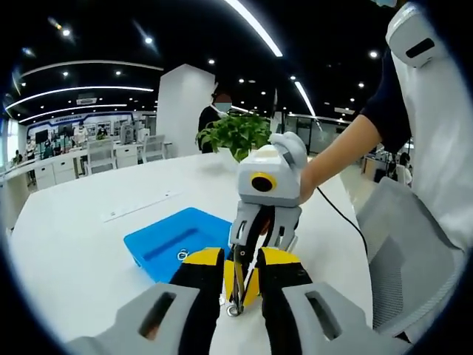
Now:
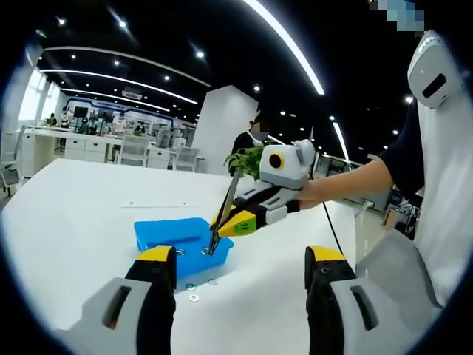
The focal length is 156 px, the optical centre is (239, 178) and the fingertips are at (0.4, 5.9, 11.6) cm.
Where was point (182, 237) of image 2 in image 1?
[177, 235]
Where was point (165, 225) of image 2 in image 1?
[157, 228]
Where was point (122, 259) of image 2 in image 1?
[122, 281]
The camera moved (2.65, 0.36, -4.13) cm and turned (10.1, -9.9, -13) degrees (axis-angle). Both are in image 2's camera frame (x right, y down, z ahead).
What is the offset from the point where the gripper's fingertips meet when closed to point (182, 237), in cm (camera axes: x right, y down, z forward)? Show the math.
In image 1: (177, 235)
Lens distortion: too large to triangulate
Depth ≈ 32.4 cm
Right of the camera ≈ -13.2 cm
Down from the camera ≈ 13.6 cm
Offset = (right, down, depth) − fingertips = (-13.2, 13.6, 32.4) − (0.4, 5.9, 11.6) = (-13.6, 7.7, 20.8) cm
Between the fingers? no
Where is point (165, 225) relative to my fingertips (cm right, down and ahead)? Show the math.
In image 1: (157, 228)
Lens distortion: too large to triangulate
Depth ≈ 29.3 cm
Right of the camera ≈ -15.6 cm
Down from the camera ≈ 10.1 cm
Offset = (right, down, depth) − fingertips = (-15.6, 10.1, 29.3) − (0.4, 5.9, 11.6) = (-16.0, 4.2, 17.7) cm
Between the fingers? no
